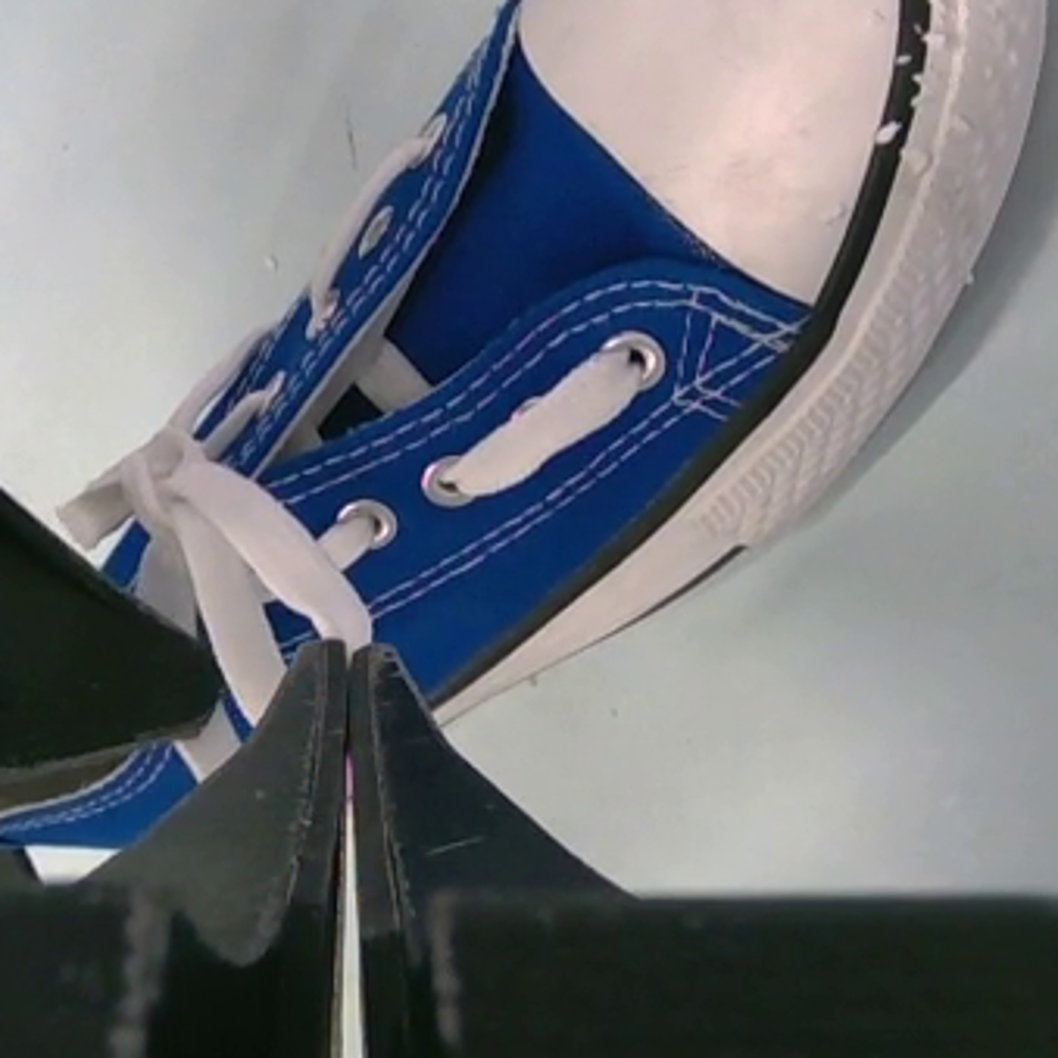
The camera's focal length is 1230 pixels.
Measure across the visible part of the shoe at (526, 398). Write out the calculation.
Physical size ≈ 8.1 cm
Opposite edges: (338, 234), (716, 565)
Size in the image = √((716 − 338)² + (565 − 234)²) = 502 px
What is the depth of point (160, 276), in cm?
32.1
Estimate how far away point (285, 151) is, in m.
0.284
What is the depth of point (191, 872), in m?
0.080
